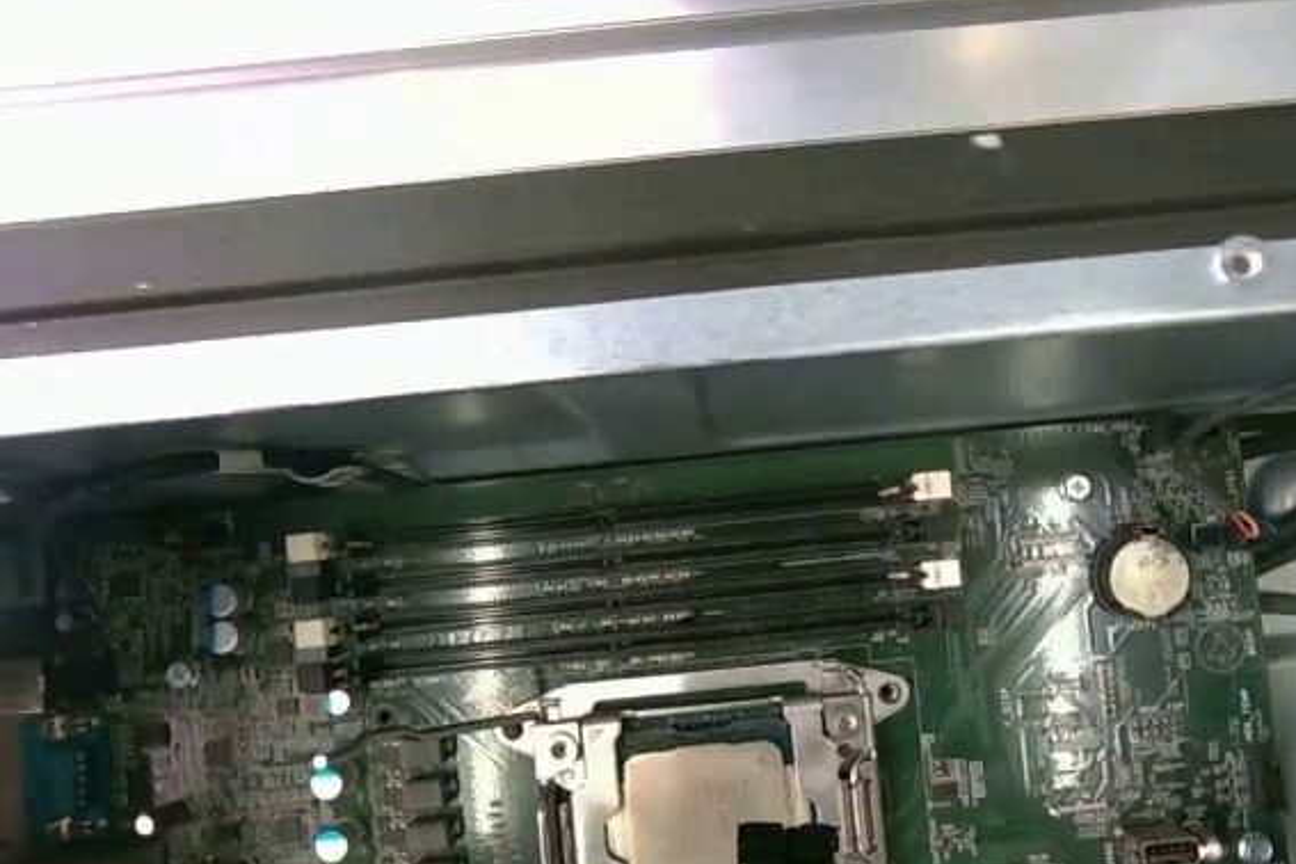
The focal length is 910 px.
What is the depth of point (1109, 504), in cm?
22.8
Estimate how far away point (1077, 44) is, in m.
0.258
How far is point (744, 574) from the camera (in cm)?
22.5
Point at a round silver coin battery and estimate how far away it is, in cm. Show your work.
Pixel: (1139, 572)
Edges: (1093, 574), (1192, 574)
Size in pixels = 1192 - 1093 = 99 px
Actual size ≈ 2.3 cm
Distance from the camera = focal length × actual size / size in pixels = 910 × 2.3 / 99 = 21.1 cm
